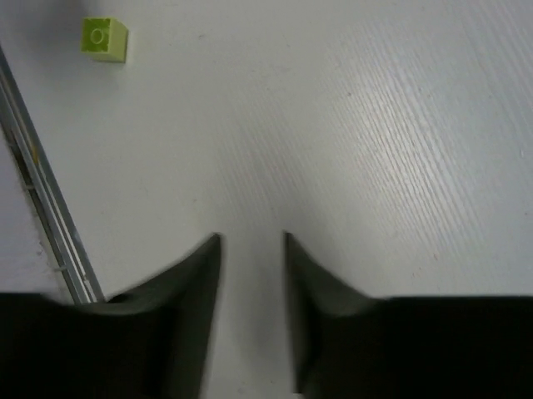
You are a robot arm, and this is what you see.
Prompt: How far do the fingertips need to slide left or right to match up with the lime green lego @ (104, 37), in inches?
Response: left 5.5 inches

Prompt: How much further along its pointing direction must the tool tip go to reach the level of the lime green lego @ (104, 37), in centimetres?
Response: about 21.3 centimetres

